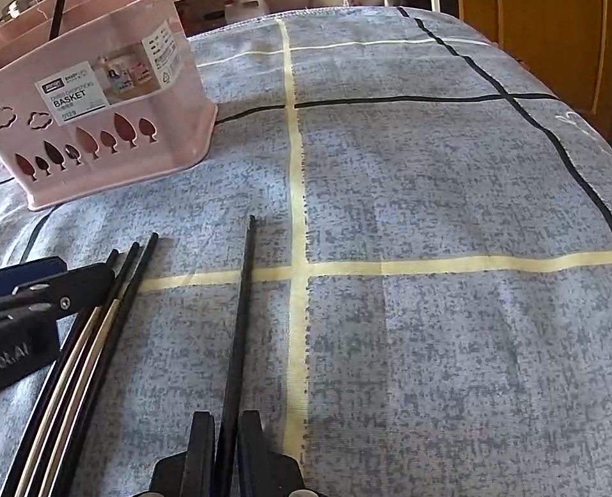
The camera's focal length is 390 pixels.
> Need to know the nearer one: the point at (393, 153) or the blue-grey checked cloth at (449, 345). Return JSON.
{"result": "blue-grey checked cloth at (449, 345)"}
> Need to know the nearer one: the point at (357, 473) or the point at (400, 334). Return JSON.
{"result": "point at (357, 473)"}
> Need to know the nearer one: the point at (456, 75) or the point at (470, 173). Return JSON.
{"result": "point at (470, 173)"}
